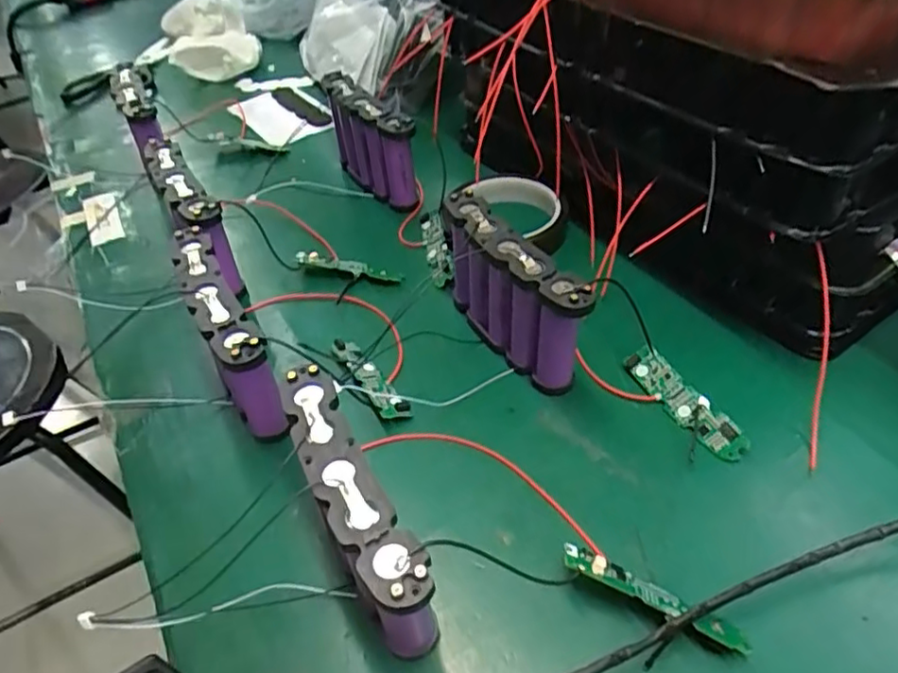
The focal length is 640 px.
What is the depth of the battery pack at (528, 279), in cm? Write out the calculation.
Edge pixels: (455, 192), (563, 392)
Real size ≈ 13.4 cm
Size in the image = sqrt((563 - 455)^2 + (392 - 192)^2) = 227 px
Depth = focal length * real size / size in the image = 640 * 13.4 / 227 = 37.8 cm
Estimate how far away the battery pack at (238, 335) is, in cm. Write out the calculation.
Edge pixels: (183, 229), (279, 437)
Real size ≈ 13.4 cm
Size in the image = sqrt((279 - 183)^2 + (437 - 229)^2) = 229 px
Depth = focal length * real size / size in the image = 640 * 13.4 / 229 = 37.4 cm
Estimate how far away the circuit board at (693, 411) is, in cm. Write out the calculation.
Edge pixels: (632, 355), (742, 457)
Real size ≈ 8.3 cm
Size in the image = sqrt((742 - 632)^2 + (457 - 355)^2) = 150 px
Depth = focal length * real size / size in the image = 640 * 8.3 / 150 = 35.4 cm
